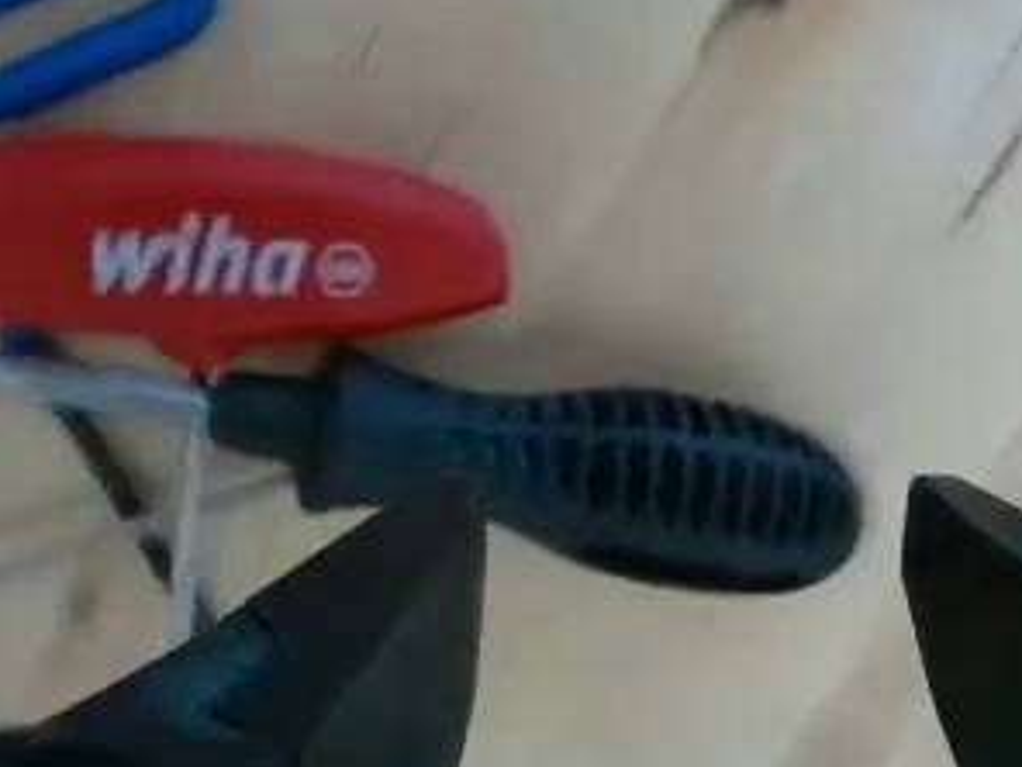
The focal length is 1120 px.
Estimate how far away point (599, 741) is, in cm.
19.3
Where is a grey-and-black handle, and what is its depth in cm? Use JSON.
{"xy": [668, 485], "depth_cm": 15.1}
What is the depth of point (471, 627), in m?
0.100
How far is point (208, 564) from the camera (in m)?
0.162
